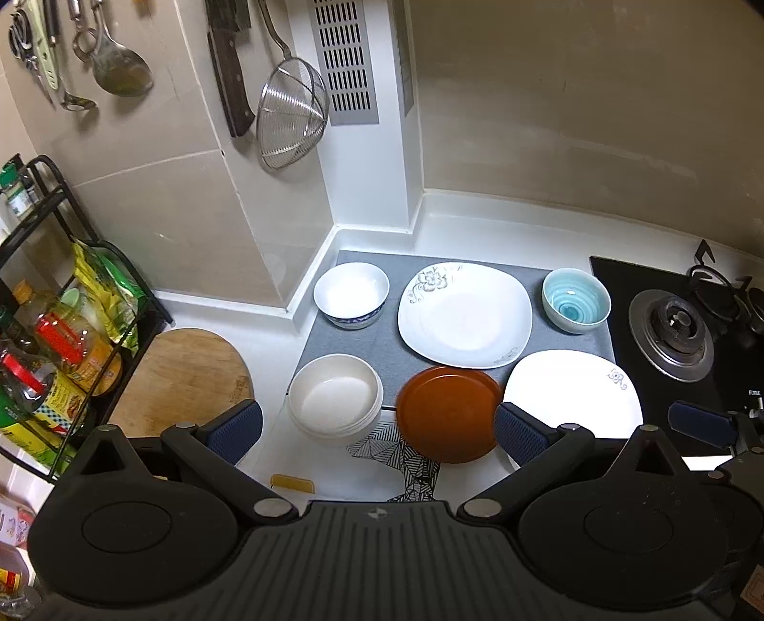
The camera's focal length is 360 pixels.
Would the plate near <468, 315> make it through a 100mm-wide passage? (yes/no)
no
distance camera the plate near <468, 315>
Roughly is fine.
560mm
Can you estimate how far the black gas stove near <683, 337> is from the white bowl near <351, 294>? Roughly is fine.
569mm
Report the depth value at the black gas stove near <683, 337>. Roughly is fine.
440mm
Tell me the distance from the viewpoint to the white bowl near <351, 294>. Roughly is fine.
566mm
